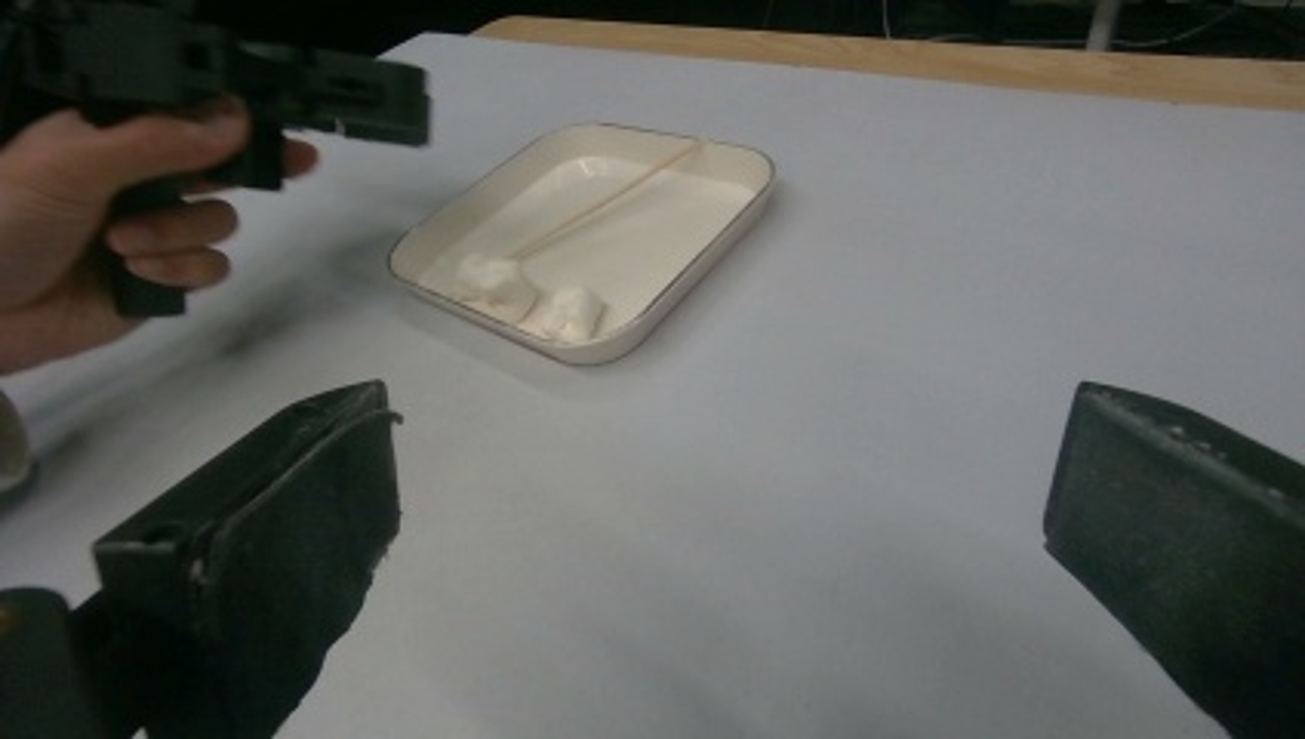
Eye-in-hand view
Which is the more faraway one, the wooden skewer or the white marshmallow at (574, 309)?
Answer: the wooden skewer
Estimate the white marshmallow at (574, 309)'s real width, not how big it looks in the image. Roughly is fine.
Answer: roughly 2 centimetres
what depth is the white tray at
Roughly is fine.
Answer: roughly 31 centimetres
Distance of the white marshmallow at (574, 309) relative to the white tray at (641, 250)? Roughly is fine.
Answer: roughly 6 centimetres
